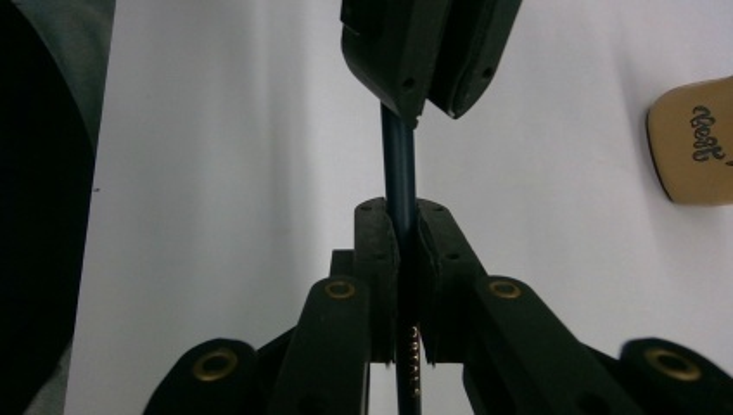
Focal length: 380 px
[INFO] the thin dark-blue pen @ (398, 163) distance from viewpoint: 8 cm.
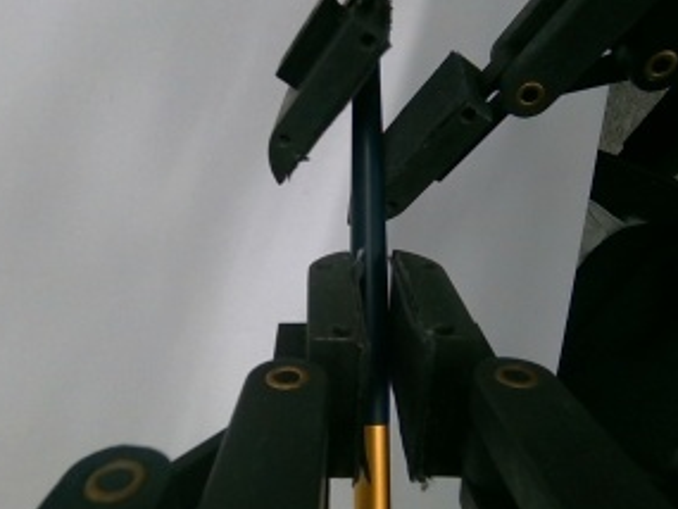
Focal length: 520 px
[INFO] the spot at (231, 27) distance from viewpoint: 22 cm.
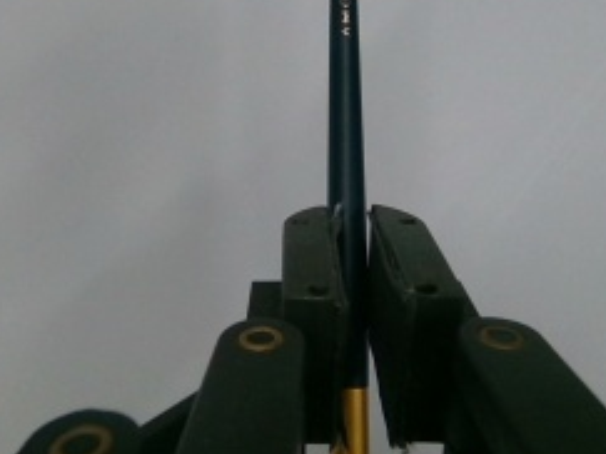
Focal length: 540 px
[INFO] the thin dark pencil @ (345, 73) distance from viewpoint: 10 cm.
